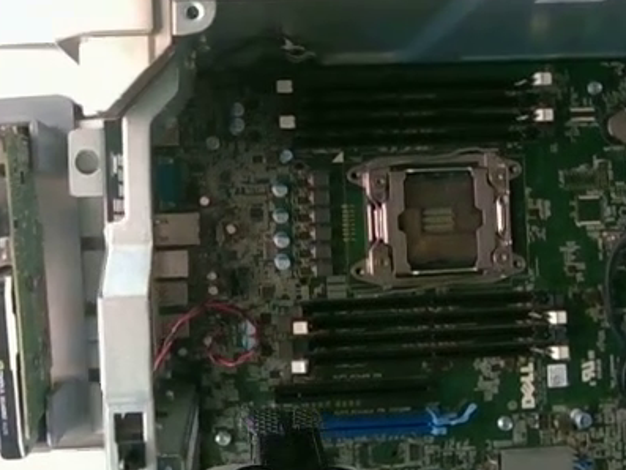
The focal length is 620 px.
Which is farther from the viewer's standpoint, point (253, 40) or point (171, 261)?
point (171, 261)

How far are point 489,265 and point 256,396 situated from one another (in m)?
0.154

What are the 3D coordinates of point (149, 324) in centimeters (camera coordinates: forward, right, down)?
(20.8, -5.5, 3.0)

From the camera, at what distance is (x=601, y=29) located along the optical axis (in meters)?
0.316

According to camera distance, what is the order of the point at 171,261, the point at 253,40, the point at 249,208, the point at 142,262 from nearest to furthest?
the point at 142,262, the point at 253,40, the point at 171,261, the point at 249,208

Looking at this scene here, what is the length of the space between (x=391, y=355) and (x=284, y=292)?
0.235 feet

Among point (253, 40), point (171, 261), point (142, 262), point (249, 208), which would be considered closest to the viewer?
point (142, 262)

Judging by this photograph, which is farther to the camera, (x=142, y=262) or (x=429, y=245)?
(x=429, y=245)

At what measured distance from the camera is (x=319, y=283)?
36.4cm

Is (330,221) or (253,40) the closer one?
(253,40)

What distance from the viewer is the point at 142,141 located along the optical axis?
8.62 inches

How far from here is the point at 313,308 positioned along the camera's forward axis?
36.0 cm

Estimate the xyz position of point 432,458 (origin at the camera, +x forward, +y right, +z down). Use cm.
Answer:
(37.6, 6.9, 13.0)

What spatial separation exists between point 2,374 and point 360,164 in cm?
22.0

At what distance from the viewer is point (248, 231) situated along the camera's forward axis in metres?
0.358

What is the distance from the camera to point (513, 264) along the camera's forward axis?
1.242ft

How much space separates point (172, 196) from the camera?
34.7 centimetres

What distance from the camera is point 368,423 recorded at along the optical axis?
36.4 centimetres

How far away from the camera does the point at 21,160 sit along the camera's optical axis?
0.980ft

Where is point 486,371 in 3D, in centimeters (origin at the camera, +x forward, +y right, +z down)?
(37.8, 10.0, 7.9)

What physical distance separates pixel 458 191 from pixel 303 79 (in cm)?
11.1

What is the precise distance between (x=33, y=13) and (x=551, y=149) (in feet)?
1.057

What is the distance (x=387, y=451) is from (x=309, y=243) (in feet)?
0.424
